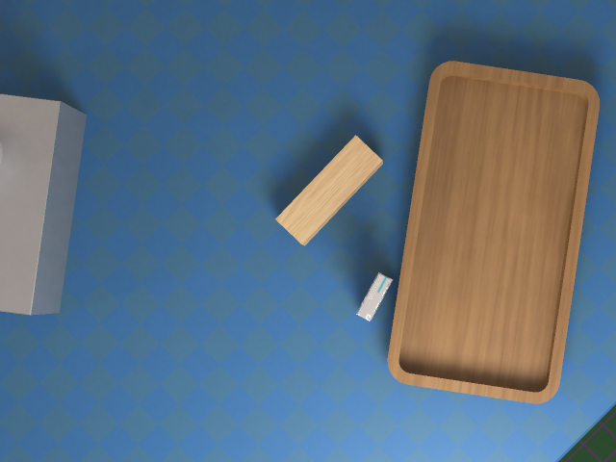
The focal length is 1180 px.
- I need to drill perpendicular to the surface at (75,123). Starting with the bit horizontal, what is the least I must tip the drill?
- 0 deg
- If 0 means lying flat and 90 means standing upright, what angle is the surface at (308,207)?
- 0 deg
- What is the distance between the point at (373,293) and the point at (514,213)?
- 126 mm
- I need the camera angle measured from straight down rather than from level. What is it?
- 5 deg
